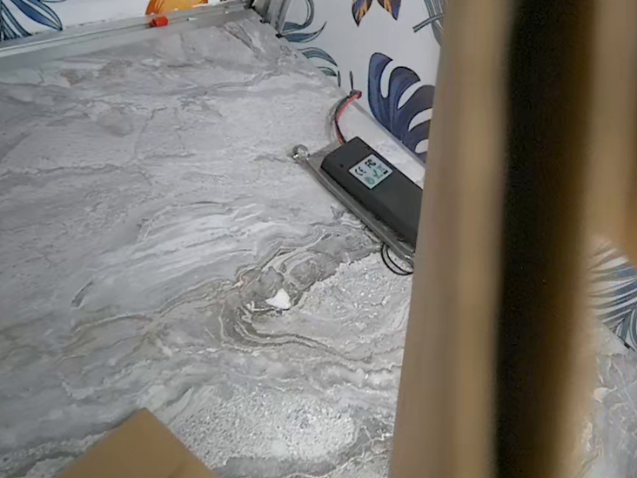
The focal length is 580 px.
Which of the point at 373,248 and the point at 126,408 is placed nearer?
the point at 126,408

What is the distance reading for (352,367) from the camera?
1.685 feet

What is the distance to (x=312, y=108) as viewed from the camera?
2.413 ft

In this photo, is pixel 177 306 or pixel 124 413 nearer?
pixel 124 413

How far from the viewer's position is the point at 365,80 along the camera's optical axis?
0.839 meters

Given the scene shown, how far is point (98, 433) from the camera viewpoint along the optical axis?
42.3cm

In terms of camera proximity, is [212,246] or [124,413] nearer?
[124,413]

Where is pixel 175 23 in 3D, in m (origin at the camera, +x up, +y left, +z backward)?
(0.236, 0.154, -0.747)

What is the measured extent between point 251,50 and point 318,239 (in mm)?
279

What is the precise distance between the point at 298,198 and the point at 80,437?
11.39 inches

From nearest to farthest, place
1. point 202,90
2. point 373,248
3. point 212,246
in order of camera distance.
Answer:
point 212,246 → point 373,248 → point 202,90

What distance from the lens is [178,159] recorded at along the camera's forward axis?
1.965 ft

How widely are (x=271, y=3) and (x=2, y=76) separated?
37.4 centimetres

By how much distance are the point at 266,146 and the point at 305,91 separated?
130 millimetres

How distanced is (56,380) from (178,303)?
98 mm

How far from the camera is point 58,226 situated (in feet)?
1.676

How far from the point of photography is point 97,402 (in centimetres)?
43.4

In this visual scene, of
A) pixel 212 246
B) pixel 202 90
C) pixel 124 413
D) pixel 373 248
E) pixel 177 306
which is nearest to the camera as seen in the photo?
pixel 124 413

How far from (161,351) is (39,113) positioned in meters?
0.240

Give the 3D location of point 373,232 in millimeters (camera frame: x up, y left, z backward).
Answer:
(7, -64, -630)

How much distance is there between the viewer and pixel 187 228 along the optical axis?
0.552 m

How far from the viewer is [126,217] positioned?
0.538 m

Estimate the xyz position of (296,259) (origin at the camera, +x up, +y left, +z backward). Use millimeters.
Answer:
(-18, 14, -570)
